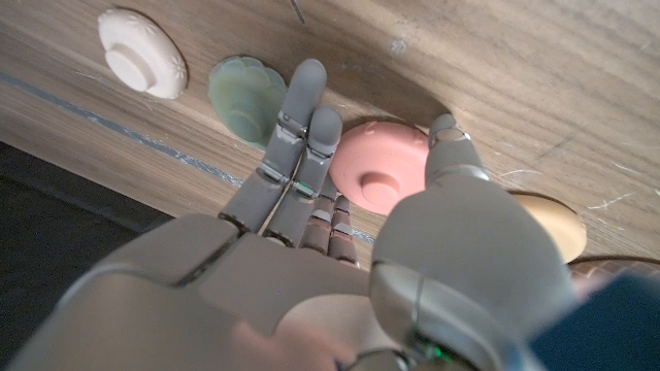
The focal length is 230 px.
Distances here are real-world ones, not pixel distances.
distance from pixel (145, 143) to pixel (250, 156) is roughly 14 centimetres
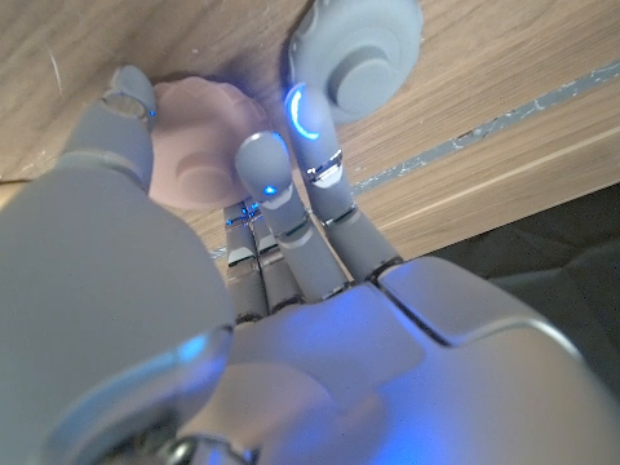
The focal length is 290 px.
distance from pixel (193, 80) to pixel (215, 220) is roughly 12 centimetres
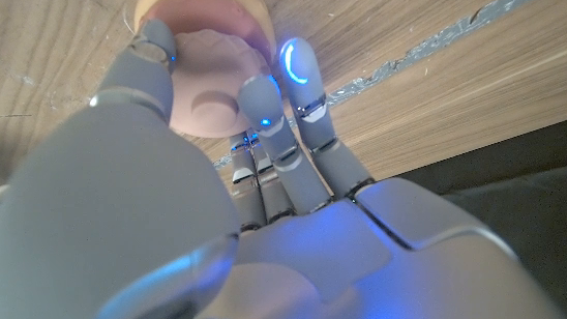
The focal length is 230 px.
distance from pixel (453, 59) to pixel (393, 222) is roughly 21 centimetres
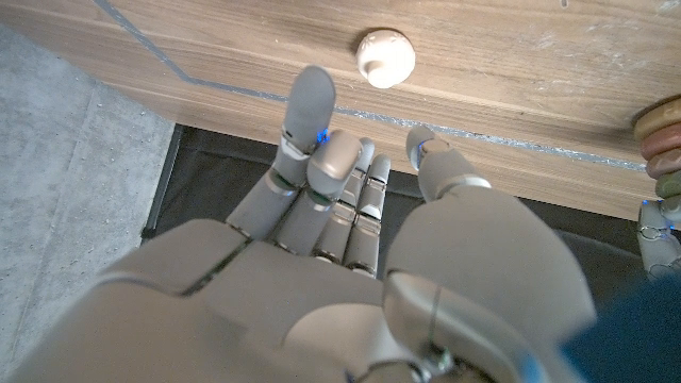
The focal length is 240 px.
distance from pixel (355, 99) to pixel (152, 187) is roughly 57 centimetres
